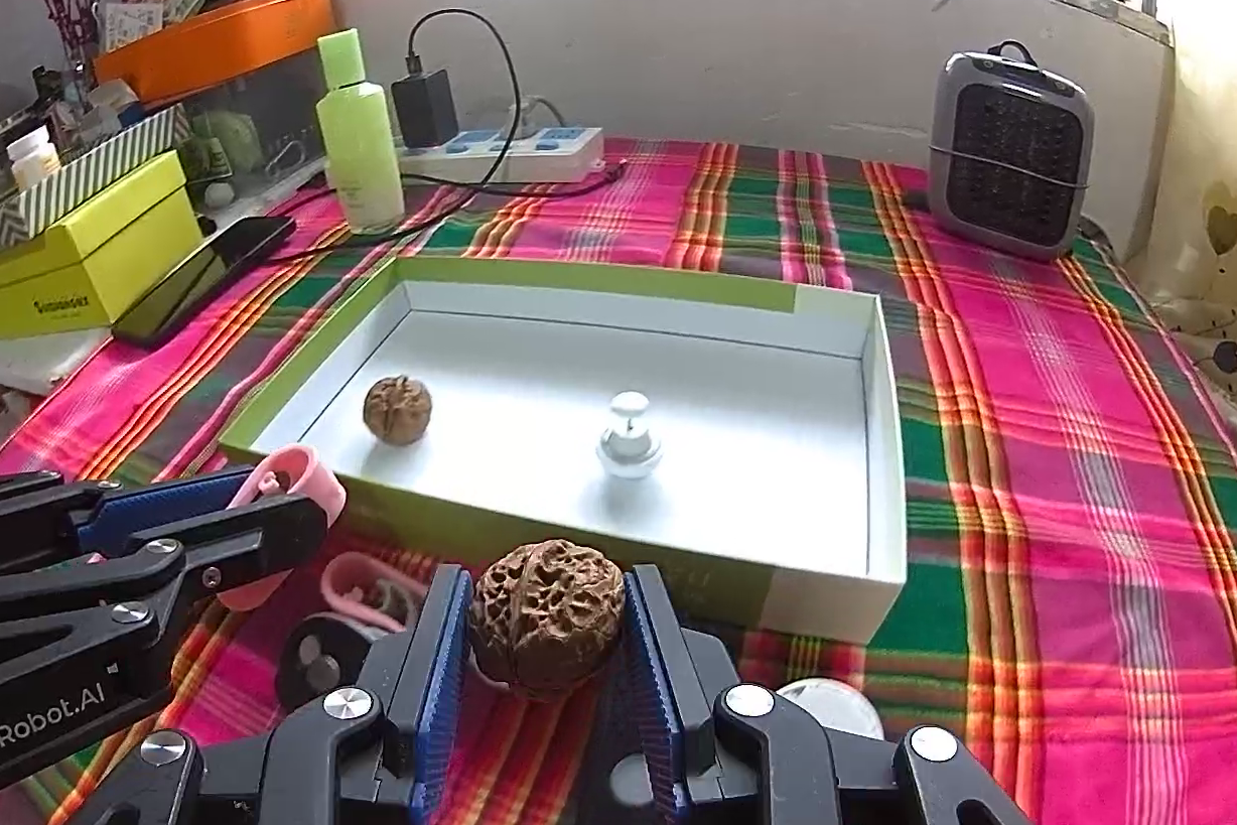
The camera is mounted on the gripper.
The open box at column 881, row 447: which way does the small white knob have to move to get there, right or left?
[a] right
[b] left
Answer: [a] right
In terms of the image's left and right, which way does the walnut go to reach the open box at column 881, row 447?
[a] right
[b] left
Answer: [a] right
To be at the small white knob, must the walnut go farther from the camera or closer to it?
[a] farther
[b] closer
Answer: [a] farther
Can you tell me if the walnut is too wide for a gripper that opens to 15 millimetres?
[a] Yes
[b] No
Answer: [a] Yes
